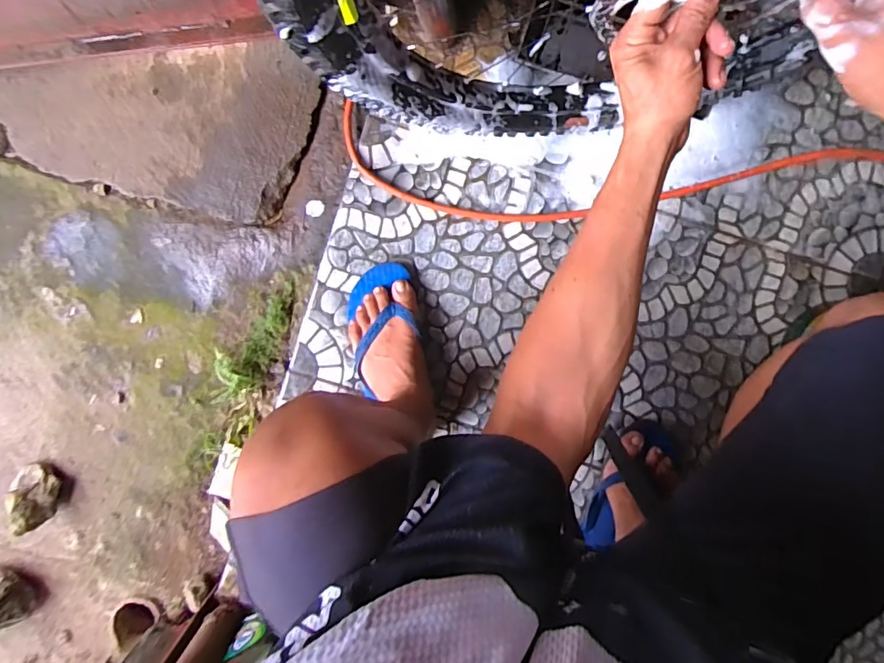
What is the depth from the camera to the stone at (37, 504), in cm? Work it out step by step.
Edges: (49, 463), (15, 536)
Actual size across the view ≈ 12.3 cm
Apparent size = √((49 - 15)² + (536 - 463)²) = 81 px
Focal length ≈ 510 px
Depth = focal length × actual size / apparent size = 510 × 12.3 / 81 = 77.4 cm
